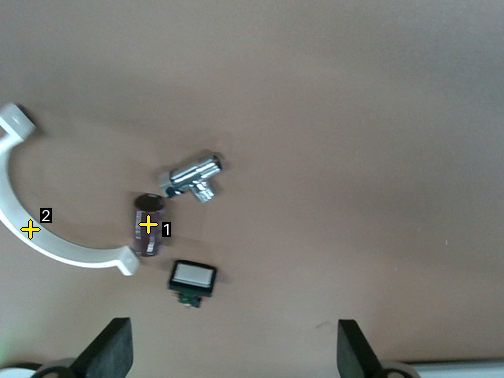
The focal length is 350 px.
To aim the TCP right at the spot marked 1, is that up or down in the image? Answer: In my own camera frame, to point at the spot marked 1 I have to go up.
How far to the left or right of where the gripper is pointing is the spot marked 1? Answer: I need to move sideways to line up with the spot marked 1, and the move is 9.6 centimeters to the left.
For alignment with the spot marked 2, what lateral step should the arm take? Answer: The TCP must translate sideways to align with the spot marked 2, by 23.4 centimeters to the left.
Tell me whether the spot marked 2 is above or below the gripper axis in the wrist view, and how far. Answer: In the wrist view, the vertical jog that puts the tool tip in line with the spot marked 2 is 1.8 centimeters up.
